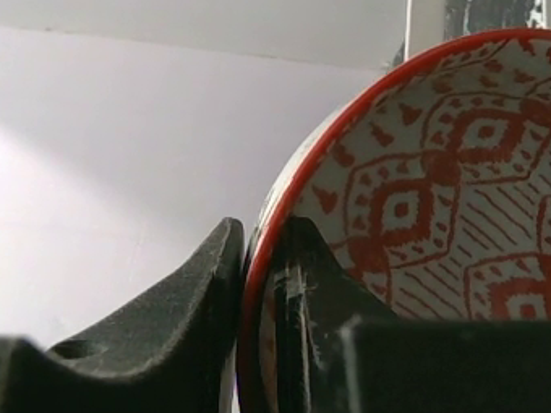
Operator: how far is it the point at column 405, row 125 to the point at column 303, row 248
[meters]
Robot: approximately 0.060 m
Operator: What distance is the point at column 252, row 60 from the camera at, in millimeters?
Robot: approximately 966 mm
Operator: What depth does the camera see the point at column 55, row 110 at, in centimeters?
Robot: approximately 94.5 cm
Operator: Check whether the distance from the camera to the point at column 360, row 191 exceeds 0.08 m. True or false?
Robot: true
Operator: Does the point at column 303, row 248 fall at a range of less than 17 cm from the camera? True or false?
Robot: true
